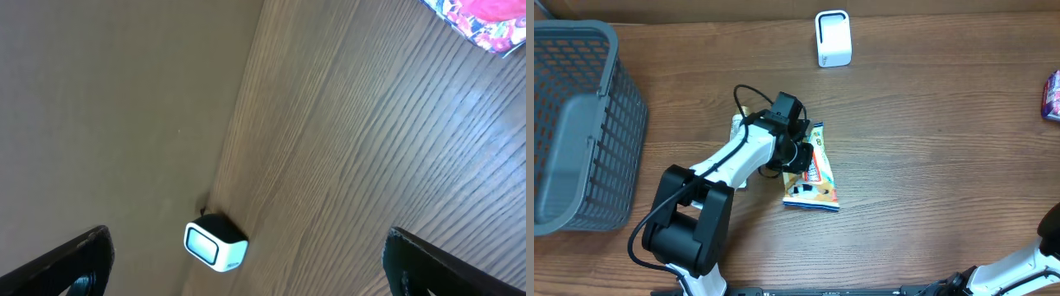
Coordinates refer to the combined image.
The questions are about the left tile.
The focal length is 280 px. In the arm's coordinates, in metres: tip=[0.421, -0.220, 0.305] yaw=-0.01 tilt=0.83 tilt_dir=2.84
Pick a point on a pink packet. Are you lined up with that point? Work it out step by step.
Pink packet: at (483, 10)
Spot straight below the gripper: (454, 130)
Offset right in the picture ≈ 0.015 m
Offset up in the picture ≈ 0.111 m
Picture right, in the arm's axes = (cos(yaw), sin(yaw)) = (cos(-0.01), sin(-0.01)) = (1.000, -0.010)
Picture up, in the arm's axes = (-sin(yaw), cos(yaw)) = (0.010, 1.000)
Move = offset right × picture right + offset up × picture up = 0.015 × (1.000, -0.010) + 0.111 × (0.010, 1.000) = (0.016, 0.111) m
New position = tip + move = (0.421, -0.220) + (0.016, 0.111) = (0.437, -0.109) m
Distance to move = √(0.016² + 0.111²) = 0.112 m
Lined up (within 0.02 m)? 0.112 ≥ 0.02, so no
